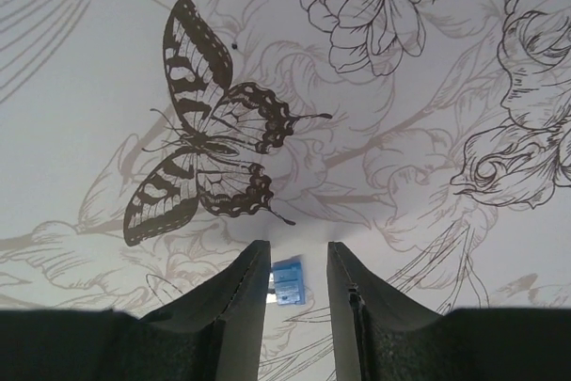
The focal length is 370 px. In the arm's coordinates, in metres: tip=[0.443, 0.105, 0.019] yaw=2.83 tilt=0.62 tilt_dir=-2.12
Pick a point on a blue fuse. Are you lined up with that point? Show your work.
Blue fuse: pixel (287, 273)
Going straight down, the gripper lands at: (288, 244)
Offset right in the picture ≈ 0.000 m
Offset up in the picture ≈ -0.013 m
Picture right, in the arm's axes = (cos(yaw), sin(yaw)) = (cos(2.83), sin(2.83)) = (-0.952, 0.307)
Picture up, in the arm's axes = (-sin(yaw), cos(yaw)) = (-0.307, -0.952)
Move = offset right · picture right + offset up · picture up = 0.000 · (-0.952, 0.307) + (-0.013) · (-0.307, -0.952) = (0.004, 0.012) m
Goal = tip + move = (0.443, 0.105) + (0.004, 0.012) = (0.447, 0.117) m
Distance to move = √(0.004² + 0.012²) = 0.013 m
Lined up (within 0.02 m)? 0.013 < 0.02, so yes
